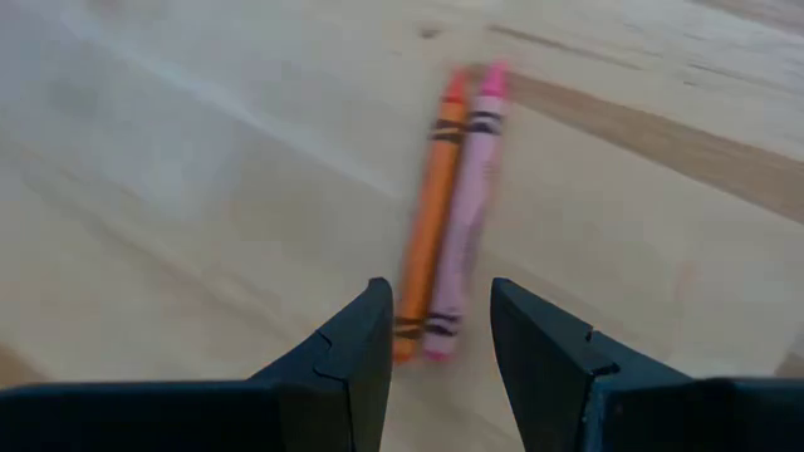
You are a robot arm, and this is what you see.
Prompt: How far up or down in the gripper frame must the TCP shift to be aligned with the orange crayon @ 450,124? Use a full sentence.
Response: To line the gripper up with the orange crayon @ 450,124 in its own frame, it must move 1.6 in up.

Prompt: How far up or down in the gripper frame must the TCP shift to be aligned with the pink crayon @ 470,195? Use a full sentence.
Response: To line the gripper up with the pink crayon @ 470,195 in its own frame, it must move 0.8 in up.

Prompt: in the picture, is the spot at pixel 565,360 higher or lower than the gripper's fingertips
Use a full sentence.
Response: In the picture, the spot at pixel 565,360 appears lower than the gripper's fingertips.

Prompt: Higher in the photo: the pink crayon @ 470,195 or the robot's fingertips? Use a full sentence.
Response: The pink crayon @ 470,195 is higher in the photo.

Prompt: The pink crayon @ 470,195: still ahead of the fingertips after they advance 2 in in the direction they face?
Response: no

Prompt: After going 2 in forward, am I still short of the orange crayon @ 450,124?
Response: no

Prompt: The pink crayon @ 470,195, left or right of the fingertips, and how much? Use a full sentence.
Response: I need to move sideways to line up with the pink crayon @ 470,195, and the move is 0.3 in right.

